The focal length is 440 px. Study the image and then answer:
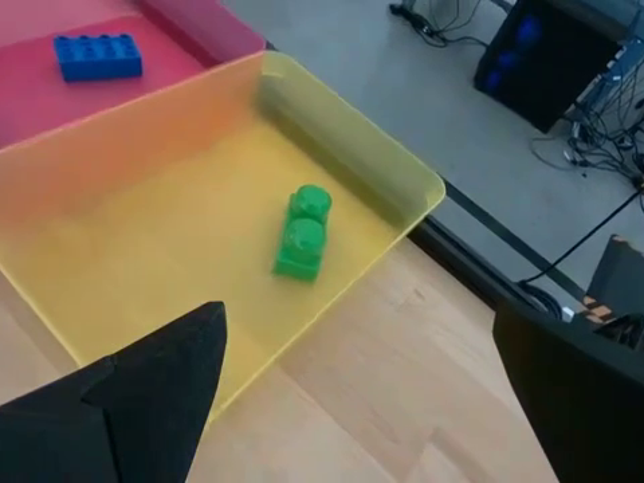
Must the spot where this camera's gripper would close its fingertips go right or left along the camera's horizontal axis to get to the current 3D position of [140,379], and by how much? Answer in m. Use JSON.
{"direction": "left", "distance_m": 0.038}

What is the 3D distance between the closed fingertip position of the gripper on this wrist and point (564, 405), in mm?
47

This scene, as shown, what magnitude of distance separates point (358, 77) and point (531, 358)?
6.809ft

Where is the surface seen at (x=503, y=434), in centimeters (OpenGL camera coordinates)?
(12.2, -12.9, -28.9)

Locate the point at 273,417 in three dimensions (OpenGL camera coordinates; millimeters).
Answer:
(-29, -105, -256)

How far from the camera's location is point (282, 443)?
249 millimetres

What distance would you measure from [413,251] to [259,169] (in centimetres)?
14.4

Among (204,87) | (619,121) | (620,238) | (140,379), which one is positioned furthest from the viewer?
(619,121)

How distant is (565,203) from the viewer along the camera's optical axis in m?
1.878

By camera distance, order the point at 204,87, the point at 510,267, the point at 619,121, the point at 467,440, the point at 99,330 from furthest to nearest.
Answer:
the point at 619,121, the point at 510,267, the point at 204,87, the point at 467,440, the point at 99,330

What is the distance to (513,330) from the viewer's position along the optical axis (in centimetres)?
9.8

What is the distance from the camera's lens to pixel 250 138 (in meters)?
0.376

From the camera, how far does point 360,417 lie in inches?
10.64

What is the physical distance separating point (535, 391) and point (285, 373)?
20.3cm

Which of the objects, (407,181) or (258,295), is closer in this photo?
(258,295)

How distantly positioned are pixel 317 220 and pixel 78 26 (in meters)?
0.298

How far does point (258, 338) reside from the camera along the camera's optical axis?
280 mm

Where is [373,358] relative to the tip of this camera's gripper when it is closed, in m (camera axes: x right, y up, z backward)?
(0.025, -0.061, -0.186)

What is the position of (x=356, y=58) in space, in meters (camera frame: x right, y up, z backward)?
(0.164, 0.881, -2.090)

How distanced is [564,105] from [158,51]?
82.81 inches

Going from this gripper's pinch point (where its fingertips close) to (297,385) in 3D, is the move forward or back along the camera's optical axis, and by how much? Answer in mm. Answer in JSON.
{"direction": "forward", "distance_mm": 162}

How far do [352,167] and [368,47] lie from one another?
6.678 ft

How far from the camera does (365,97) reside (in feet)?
6.337

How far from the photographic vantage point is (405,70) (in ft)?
7.020

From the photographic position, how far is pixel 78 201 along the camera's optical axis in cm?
29.0

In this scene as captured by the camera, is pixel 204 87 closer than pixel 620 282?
Yes

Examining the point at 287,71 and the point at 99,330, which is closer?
the point at 99,330
